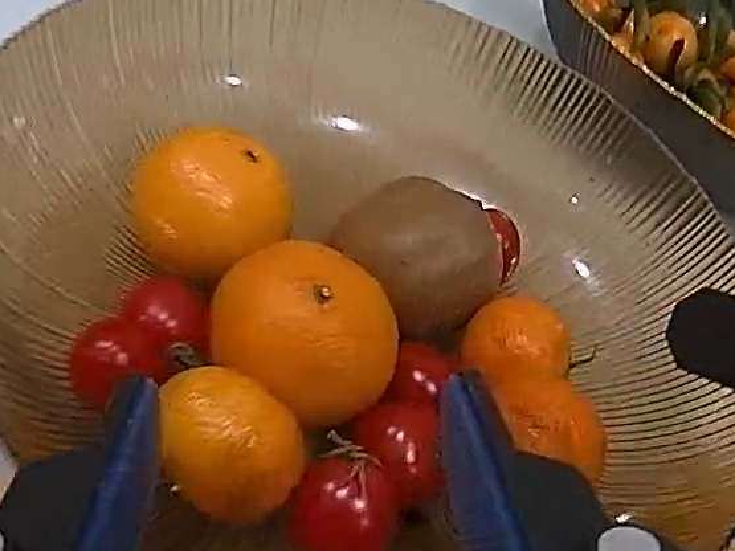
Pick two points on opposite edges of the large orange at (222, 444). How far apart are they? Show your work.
Actual size: about 3.5 cm
Endpoints: (180, 494), (267, 392)
Size in pixels = sqrt((267 - 180)^2 + (494 - 392)^2) = 134 px
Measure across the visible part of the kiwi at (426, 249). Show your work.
Actual size: about 5.3 cm
Endpoints: (378, 189), (474, 310)
Size in pixels = sqrt((474 - 378)^2 + (310 - 189)^2) = 154 px
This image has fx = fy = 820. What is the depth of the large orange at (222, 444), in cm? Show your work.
Depth = focal length * actual size / size in pixels = 820 * 3.5 / 134 = 21.4 cm
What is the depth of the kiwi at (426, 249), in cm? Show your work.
Depth = focal length * actual size / size in pixels = 820 * 5.3 / 154 = 28.2 cm
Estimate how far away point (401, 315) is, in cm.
26.5
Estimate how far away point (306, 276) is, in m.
0.232
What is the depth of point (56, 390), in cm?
21.9
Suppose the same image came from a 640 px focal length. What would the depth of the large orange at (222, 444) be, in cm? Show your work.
Depth = focal length * actual size / size in pixels = 640 * 3.5 / 134 = 16.7 cm
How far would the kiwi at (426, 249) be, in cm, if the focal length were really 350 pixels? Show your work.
Depth = focal length * actual size / size in pixels = 350 * 5.3 / 154 = 12.0 cm
